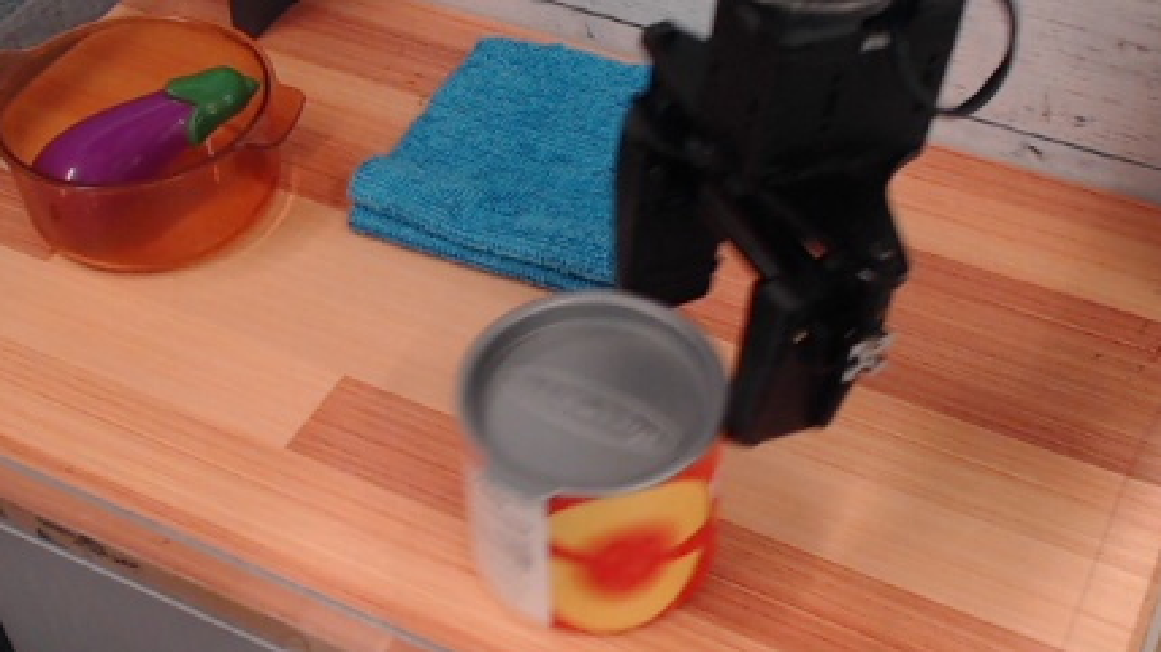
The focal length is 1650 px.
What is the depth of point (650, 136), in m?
0.392
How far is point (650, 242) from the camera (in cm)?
41.0
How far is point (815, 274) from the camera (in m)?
0.348
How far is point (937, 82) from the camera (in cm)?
35.8
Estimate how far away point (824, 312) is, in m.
0.348
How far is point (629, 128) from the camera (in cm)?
39.5
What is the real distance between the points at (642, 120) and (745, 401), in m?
0.073
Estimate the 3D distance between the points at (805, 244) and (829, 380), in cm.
3.4
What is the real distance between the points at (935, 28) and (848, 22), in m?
0.023
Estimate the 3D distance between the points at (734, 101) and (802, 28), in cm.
2.8
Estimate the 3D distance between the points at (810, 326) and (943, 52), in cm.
6.5
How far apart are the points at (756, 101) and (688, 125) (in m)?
0.053
